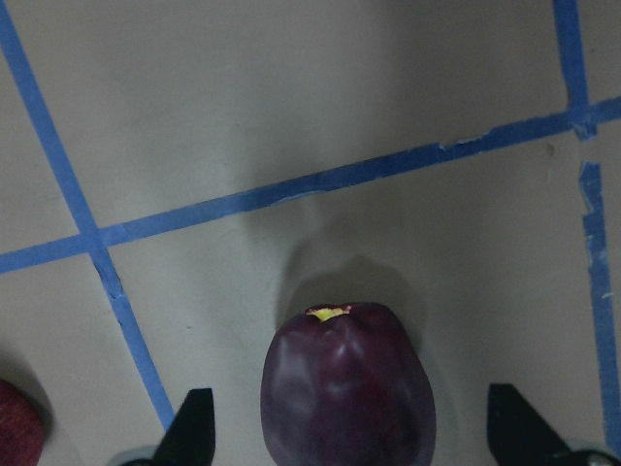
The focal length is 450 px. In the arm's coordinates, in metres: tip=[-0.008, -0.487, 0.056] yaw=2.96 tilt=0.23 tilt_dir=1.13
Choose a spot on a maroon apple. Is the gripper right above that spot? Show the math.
Maroon apple: at (348, 388)
Going straight down, the gripper lands at: (347, 390)
Gap right in the picture ≈ 0.000 m
Gap up in the picture ≈ 0.000 m
Picture right, in the arm's axes = (cos(yaw), sin(yaw)) = (cos(2.96), sin(2.96)) = (-0.984, 0.181)
Picture up, in the arm's axes = (-sin(yaw), cos(yaw)) = (-0.181, -0.984)
Move = gap right × picture right + gap up × picture up = 0.000 × (-0.984, 0.181) + 0.000 × (-0.181, -0.984) = (0.000, 0.000) m
Goal = tip + move = (-0.008, -0.487) + (0.000, 0.000) = (-0.008, -0.487) m
Length of the move = √(0.000² + 0.000²) = 0.000 m
Lined up (within 0.02 m)? 0.000 < 0.02, so yes
